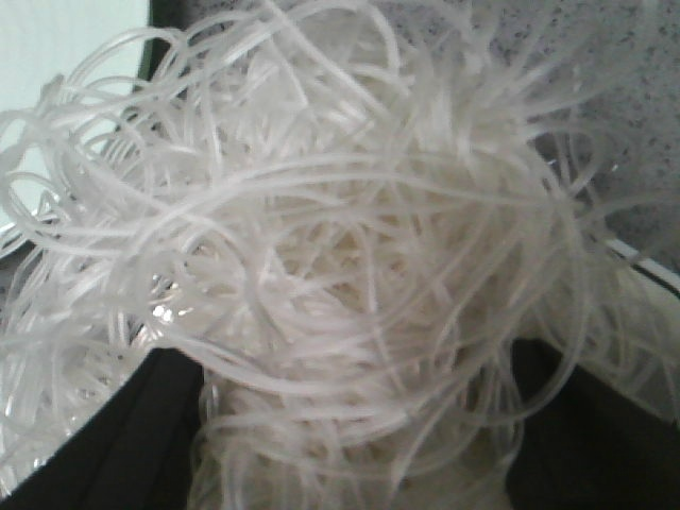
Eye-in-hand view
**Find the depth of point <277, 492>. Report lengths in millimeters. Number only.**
99

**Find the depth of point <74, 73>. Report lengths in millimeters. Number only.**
197

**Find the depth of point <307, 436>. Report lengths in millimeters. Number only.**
91

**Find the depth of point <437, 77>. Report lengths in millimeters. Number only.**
121

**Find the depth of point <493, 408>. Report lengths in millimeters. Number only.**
94

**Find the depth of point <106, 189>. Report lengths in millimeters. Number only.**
122

